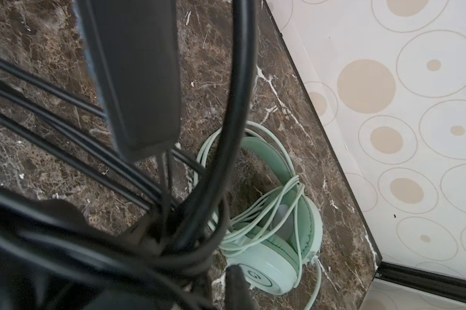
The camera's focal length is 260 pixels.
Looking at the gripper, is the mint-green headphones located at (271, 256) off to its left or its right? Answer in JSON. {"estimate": "right"}
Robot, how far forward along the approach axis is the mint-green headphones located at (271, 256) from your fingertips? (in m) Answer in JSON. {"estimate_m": 0.159}
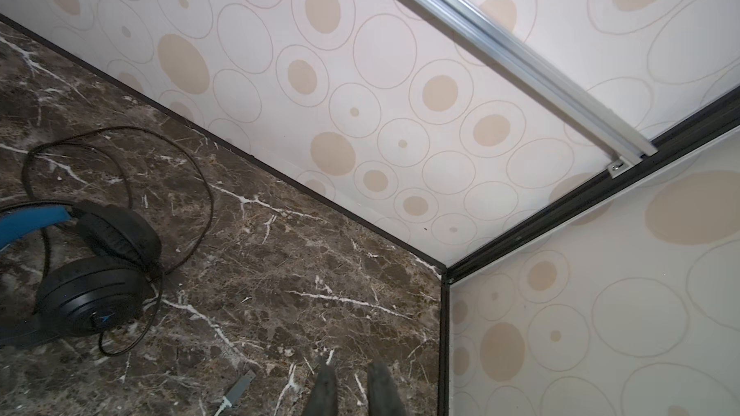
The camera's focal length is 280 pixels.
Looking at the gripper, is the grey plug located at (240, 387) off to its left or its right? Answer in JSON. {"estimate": "left"}
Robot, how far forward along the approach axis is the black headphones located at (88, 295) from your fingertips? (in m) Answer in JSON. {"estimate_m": 0.179}
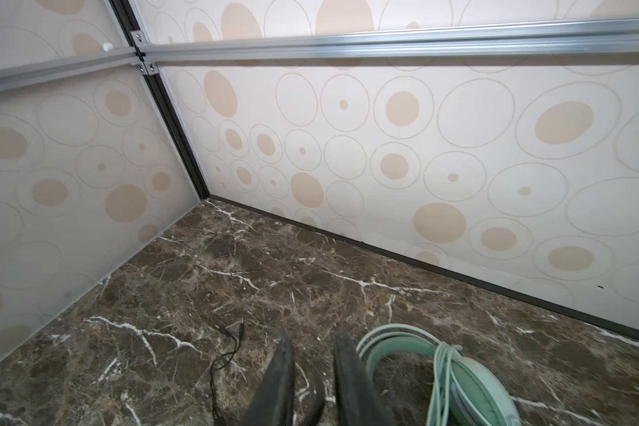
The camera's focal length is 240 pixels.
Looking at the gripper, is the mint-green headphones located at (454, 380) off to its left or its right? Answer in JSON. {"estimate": "right"}
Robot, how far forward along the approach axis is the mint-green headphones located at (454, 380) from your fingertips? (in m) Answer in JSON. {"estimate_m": 0.128}
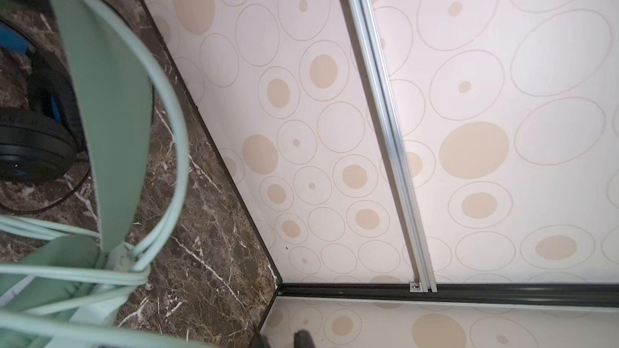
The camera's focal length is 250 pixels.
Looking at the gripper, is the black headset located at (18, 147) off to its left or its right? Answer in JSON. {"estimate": "left"}
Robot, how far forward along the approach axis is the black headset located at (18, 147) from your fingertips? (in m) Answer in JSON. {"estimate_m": 0.212}
